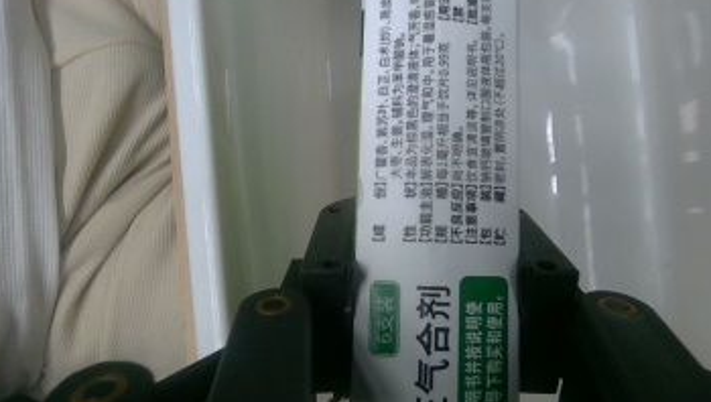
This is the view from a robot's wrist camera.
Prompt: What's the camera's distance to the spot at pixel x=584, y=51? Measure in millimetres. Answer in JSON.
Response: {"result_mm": 214}

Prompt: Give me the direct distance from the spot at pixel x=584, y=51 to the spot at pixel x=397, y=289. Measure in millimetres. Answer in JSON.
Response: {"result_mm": 193}

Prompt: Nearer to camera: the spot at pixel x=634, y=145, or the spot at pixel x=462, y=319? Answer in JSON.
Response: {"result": "spot at pixel x=462, y=319"}

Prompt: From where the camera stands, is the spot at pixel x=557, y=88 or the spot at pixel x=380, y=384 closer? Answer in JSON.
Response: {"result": "spot at pixel x=380, y=384"}

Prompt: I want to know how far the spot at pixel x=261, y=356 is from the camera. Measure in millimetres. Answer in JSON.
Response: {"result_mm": 63}

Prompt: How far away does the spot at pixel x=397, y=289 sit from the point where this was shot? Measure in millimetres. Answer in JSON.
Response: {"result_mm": 79}

